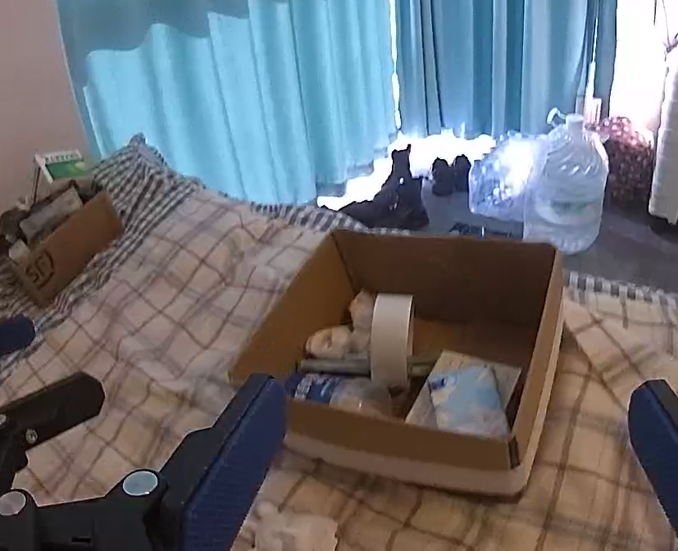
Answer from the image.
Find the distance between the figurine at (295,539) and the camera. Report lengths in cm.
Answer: I'd estimate 33.2 centimeters.
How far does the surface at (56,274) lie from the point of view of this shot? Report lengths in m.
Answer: The depth is 0.725 meters.
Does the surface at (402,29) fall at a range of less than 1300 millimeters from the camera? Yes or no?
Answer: no
